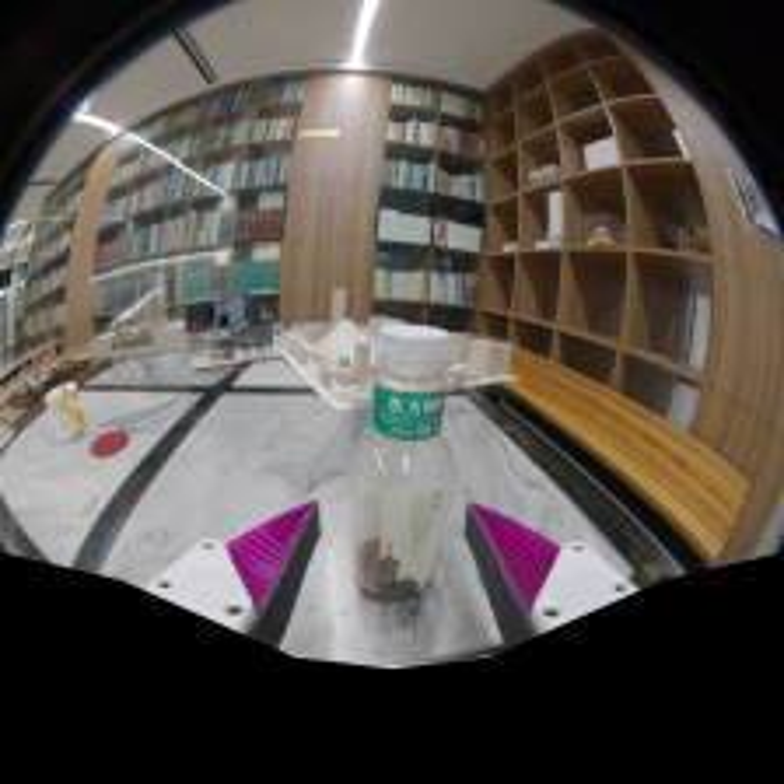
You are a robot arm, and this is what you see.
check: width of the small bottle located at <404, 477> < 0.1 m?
Yes
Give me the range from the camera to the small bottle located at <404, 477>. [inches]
6.4
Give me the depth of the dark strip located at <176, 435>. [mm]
406
